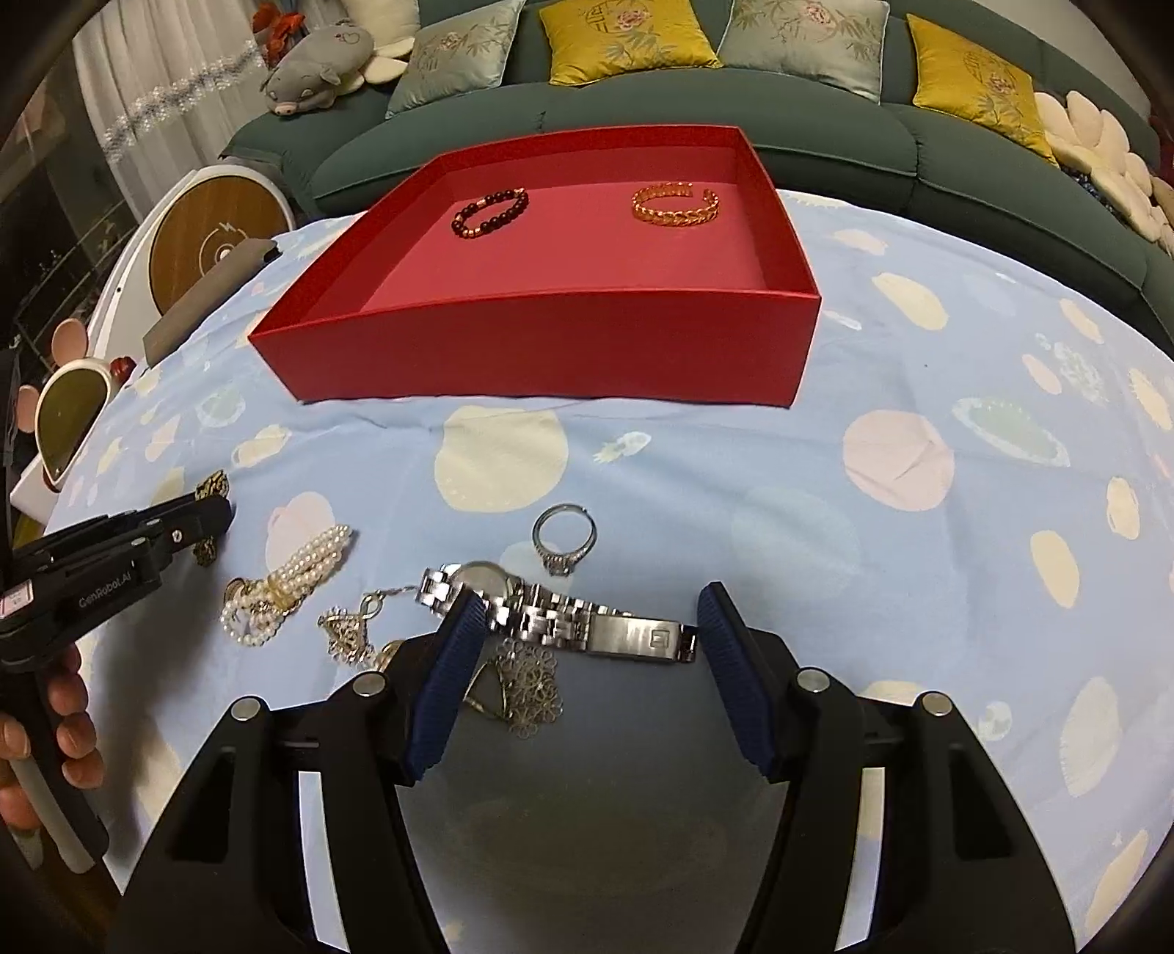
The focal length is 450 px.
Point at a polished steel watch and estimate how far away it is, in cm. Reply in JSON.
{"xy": [523, 610], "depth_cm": 12.3}
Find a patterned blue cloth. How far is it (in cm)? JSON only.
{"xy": [955, 511], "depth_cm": 11.9}
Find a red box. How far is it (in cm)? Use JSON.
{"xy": [580, 299], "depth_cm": 12.9}
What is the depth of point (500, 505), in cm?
15.0
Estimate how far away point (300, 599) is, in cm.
14.1
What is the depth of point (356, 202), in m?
0.877
